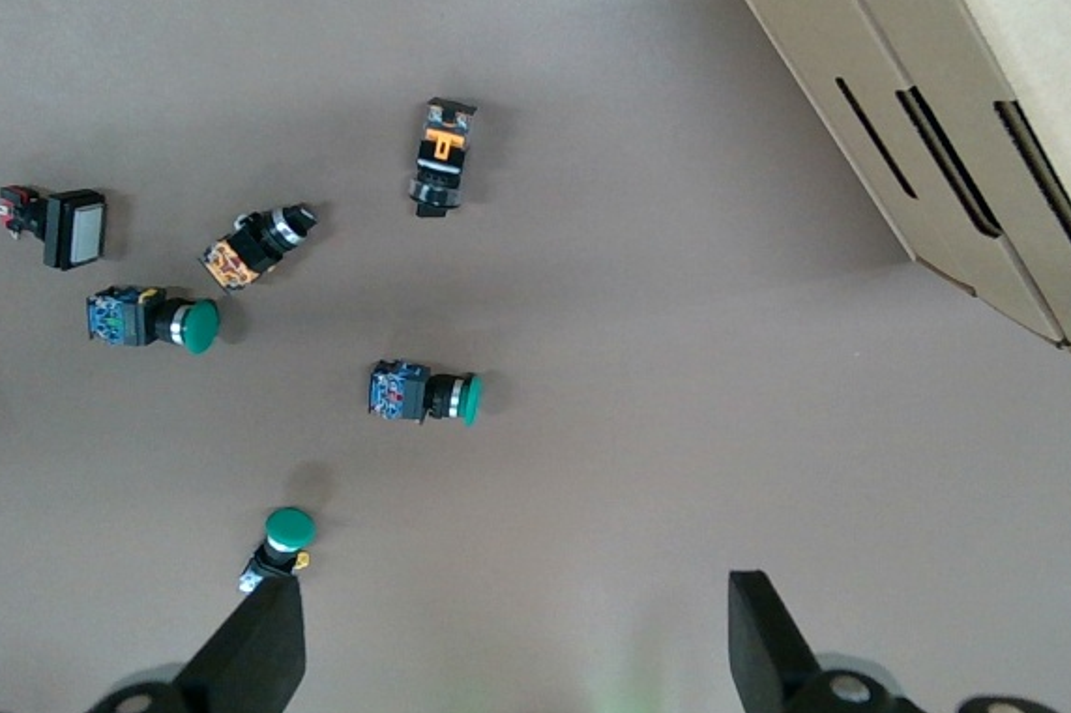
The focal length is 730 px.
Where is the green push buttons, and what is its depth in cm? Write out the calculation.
Pixel: (425, 395)
Edge pixels: (370, 387), (482, 398)
Size in the image = sqrt((482 - 370)^2 + (398 - 387)^2) = 113 px
Actual size ≈ 8.1 cm
Depth = focal length * actual size / size in the image = 730 * 8.1 / 113 = 52.3 cm
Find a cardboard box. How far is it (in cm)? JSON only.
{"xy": [1010, 94], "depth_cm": 24.9}
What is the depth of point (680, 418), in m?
0.57
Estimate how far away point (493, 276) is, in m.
0.52
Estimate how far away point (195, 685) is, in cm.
11.3
